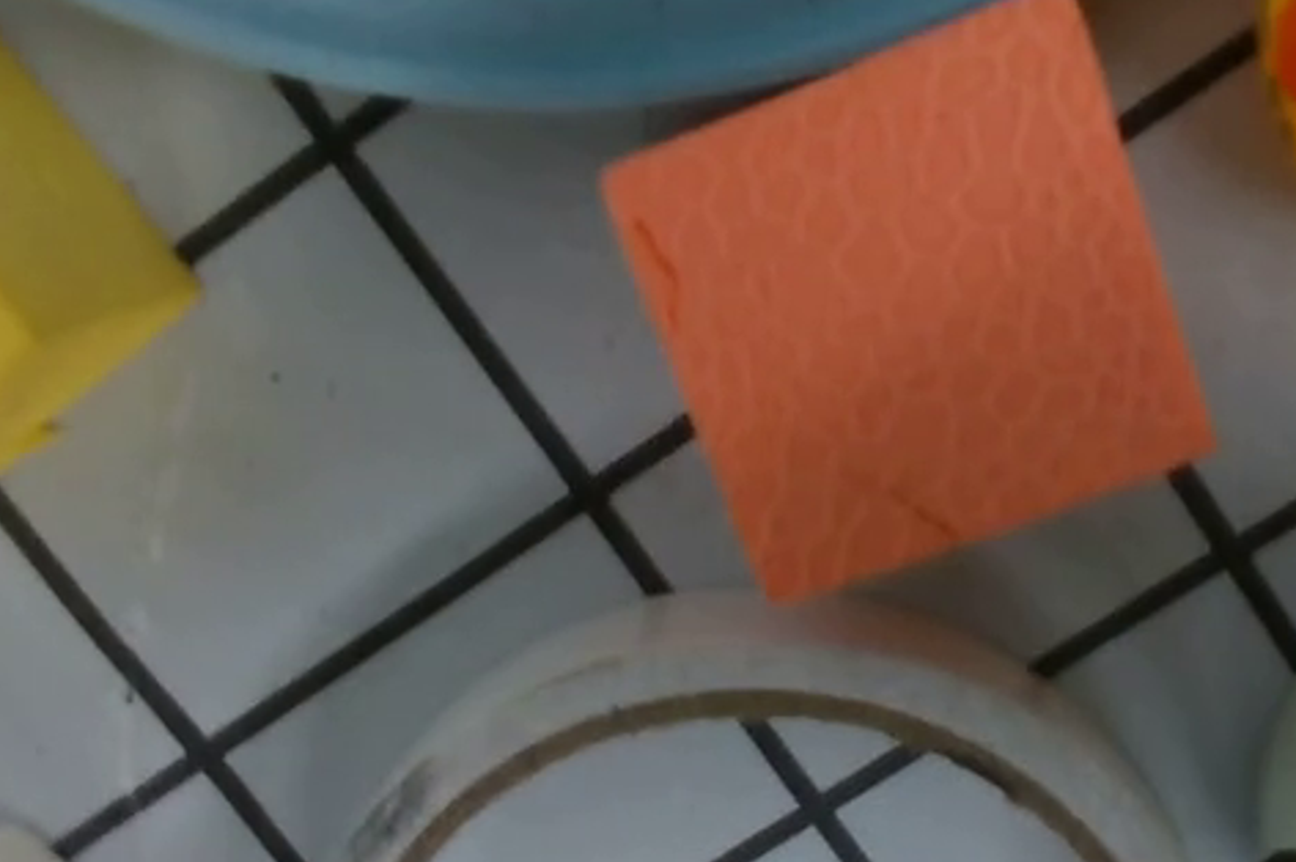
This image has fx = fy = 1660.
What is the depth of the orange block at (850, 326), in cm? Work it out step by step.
Actual size ~ 4.1 cm
Edges: (682, 391), (1144, 213)
Size in the image = sqrt((1144 - 682)**2 + (391 - 213)**2) = 495 px
Depth = focal length * actual size / size in the image = 1660 * 4.1 / 495 = 13.7 cm
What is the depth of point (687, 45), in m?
0.165
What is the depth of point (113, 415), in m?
0.190
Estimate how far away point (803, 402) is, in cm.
14.3
